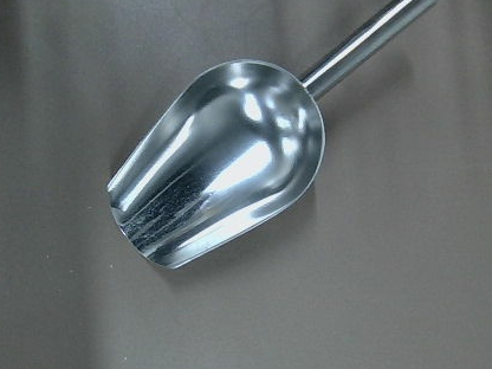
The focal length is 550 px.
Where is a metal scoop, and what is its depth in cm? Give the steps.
Pixel: (231, 156)
Edge pixels: (227, 63), (322, 152)
Apparent span = sqrt((322 - 227)**2 + (152 - 63)**2) = 130 px
Real span ~ 7.9 cm
Distance = focal length * real span / apparent span = 550 * 7.9 / 130 = 33.4 cm
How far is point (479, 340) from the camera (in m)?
0.370
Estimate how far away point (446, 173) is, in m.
0.371
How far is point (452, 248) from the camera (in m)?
0.371
